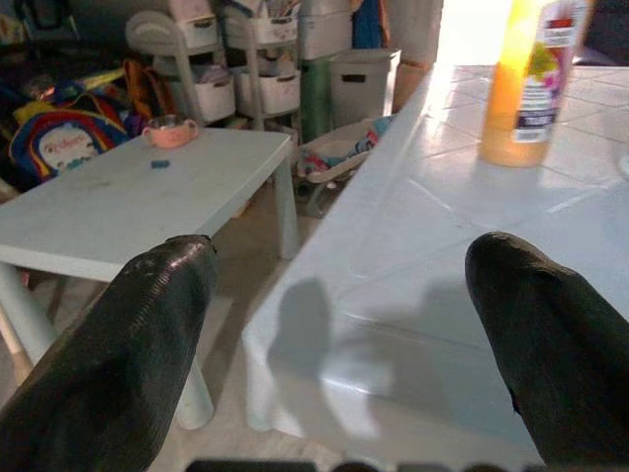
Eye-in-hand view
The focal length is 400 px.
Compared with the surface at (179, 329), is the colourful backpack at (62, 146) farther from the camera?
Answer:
yes
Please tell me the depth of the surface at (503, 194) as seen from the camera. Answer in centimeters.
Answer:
28.1 centimeters
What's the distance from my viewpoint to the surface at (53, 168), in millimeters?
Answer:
1209 millimeters
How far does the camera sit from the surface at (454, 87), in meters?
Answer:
0.589 meters
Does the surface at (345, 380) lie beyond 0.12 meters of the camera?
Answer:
yes
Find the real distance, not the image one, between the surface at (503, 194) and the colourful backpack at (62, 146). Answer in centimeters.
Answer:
132.4 centimeters
